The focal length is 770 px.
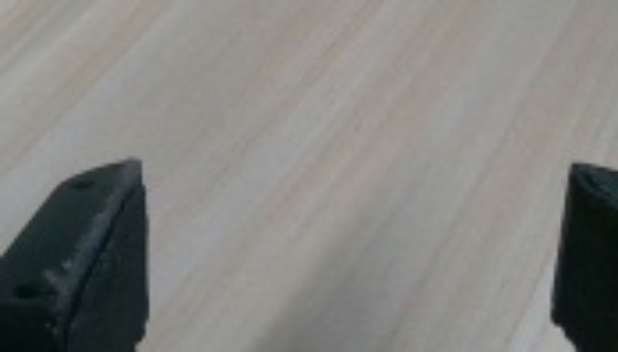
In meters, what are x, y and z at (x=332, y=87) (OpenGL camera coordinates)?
(0.005, 0.021, -0.181)

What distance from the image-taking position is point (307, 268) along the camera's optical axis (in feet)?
0.522

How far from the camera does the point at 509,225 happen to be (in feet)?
0.561

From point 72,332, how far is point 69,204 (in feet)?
0.066

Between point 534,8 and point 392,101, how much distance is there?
0.051m

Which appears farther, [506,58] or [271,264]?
[506,58]

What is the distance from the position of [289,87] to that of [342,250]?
4.1 centimetres

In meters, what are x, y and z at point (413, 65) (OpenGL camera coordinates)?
(0.025, 0.027, -0.187)

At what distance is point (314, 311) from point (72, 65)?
0.252 ft

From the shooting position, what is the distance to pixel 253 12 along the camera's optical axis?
0.612ft

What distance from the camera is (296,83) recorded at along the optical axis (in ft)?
0.588

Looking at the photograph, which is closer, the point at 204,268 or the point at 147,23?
the point at 204,268

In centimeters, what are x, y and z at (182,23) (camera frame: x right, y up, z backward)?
(-3.0, 3.6, -18.2)

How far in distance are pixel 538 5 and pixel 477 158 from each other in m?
0.052

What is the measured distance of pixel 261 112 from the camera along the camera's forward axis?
0.174 m

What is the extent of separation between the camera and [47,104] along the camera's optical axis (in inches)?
6.54

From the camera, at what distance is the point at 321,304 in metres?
0.156

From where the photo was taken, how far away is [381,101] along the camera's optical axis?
0.593ft

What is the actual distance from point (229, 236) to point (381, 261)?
32 mm

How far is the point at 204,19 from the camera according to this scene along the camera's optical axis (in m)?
0.183

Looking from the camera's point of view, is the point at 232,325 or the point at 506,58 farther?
the point at 506,58
